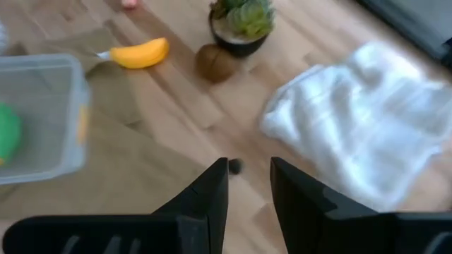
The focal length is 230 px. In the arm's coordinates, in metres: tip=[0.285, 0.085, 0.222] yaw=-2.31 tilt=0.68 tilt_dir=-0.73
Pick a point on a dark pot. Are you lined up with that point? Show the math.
Dark pot: pixel (241, 50)
Spot straight below the gripper: (238, 191)
Error right in the picture ≈ 0.003 m
Error up in the picture ≈ 0.213 m
Picture right, in the arm's axes = (cos(yaw), sin(yaw)) = (cos(-2.31), sin(-2.31)) = (-0.674, -0.739)
Picture up, in the arm's axes = (-sin(yaw), cos(yaw)) = (0.739, -0.674)
Move = error right * picture right + error up * picture up = 0.003 * (-0.674, -0.739) + 0.213 * (0.739, -0.674) = (0.155, -0.146) m
Target = tip + move = (0.285, 0.085) + (0.155, -0.146) = (0.440, -0.061) m
Length of the move = sqrt(0.155^2 + (-0.146)^2) = 0.213 m
Lined up (within 0.02 m)? 0.213 >= 0.02, so no
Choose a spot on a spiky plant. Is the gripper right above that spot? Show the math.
Spiky plant: pixel (248, 14)
Spot straight below the gripper: (238, 191)
Error right in the picture ≈ 0.014 m
Error up in the picture ≈ 0.249 m
Picture right, in the arm's axes = (cos(yaw), sin(yaw)) = (cos(-2.31), sin(-2.31)) = (-0.674, -0.739)
Picture up, in the arm's axes = (-sin(yaw), cos(yaw)) = (0.739, -0.674)
Move = error right * picture right + error up * picture up = 0.014 * (-0.674, -0.739) + 0.249 * (0.739, -0.674) = (0.175, -0.178) m
Target = tip + move = (0.285, 0.085) + (0.175, -0.178) = (0.460, -0.093) m
Length of the move = sqrt(0.175^2 + (-0.178)^2) = 0.250 m
Lined up (within 0.02 m)? 0.250 >= 0.02, so no
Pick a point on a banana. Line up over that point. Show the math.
Banana: pixel (138, 56)
Spot straight below the gripper: (238, 191)
Error right in the picture ≈ -0.161 m
Error up in the picture ≈ 0.205 m
Picture right, in the arm's axes = (cos(yaw), sin(yaw)) = (cos(-2.31), sin(-2.31)) = (-0.674, -0.739)
Picture up, in the arm's axes = (-sin(yaw), cos(yaw)) = (0.739, -0.674)
Move = error right * picture right + error up * picture up = -0.161 * (-0.674, -0.739) + 0.205 * (0.739, -0.674) = (0.260, -0.019) m
Target = tip + move = (0.285, 0.085) + (0.260, -0.019) = (0.545, 0.066) m
Length of the move = sqrt(0.260^2 + (-0.019)^2) = 0.261 m
Lined up before moving (within 0.02 m)? 0.261 >= 0.02, so no
